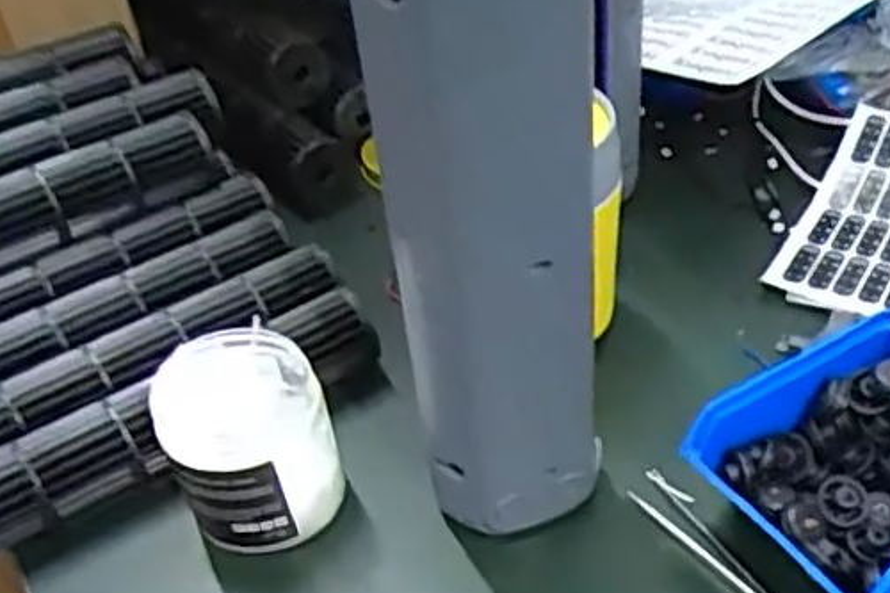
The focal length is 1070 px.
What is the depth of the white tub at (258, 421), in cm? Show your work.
Opposite edges: (203, 334), (303, 543)
Physical span ≈ 11.1 cm
Span in the image = √((303 − 203)² + (543 − 334)²) = 232 px
Distance = focal length × physical span ÷ span in the image = 1070 × 11.1 ÷ 232 = 51.2 cm
